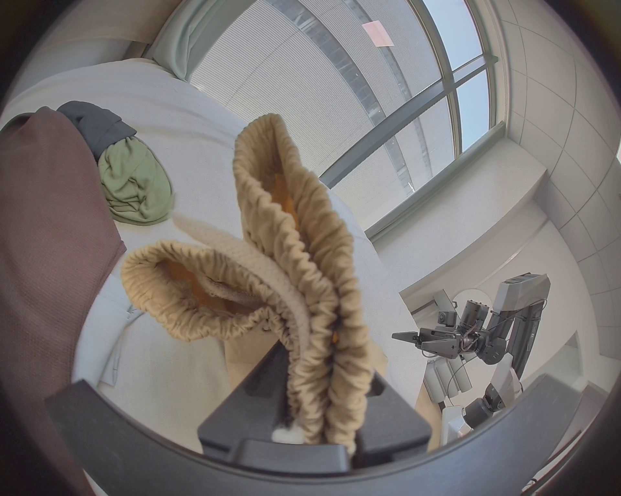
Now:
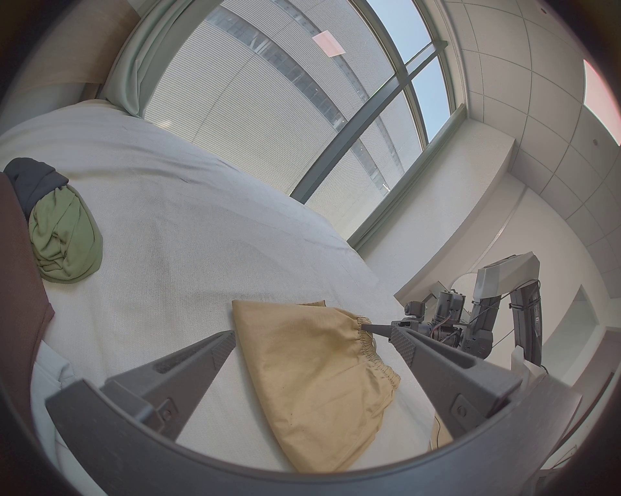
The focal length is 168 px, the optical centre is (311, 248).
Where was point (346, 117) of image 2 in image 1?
[384, 109]
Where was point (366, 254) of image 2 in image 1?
[379, 249]
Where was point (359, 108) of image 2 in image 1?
[399, 104]
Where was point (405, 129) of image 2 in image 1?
[441, 134]
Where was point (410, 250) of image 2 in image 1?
[422, 253]
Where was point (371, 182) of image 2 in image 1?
[396, 179]
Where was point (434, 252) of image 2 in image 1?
[444, 260]
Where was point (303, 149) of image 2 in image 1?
[338, 136]
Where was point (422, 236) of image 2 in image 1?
[436, 242]
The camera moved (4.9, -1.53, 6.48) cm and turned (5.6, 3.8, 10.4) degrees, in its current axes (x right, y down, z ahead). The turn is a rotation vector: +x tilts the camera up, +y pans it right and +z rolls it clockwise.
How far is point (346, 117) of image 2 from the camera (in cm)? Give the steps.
Match in image 1: (384, 109)
Lens distortion: too large to triangulate
Estimated depth: about 121.5 cm
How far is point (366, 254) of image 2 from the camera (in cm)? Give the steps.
Match in image 1: (379, 249)
Lens distortion: small
Corrected for the turn = (379, 249) rotated by (-5.6, -3.8, -10.4) degrees = (367, 254)
Shift in x = 367 - 366 = 1 px, too small to triangulate
Estimated depth: about 206.0 cm
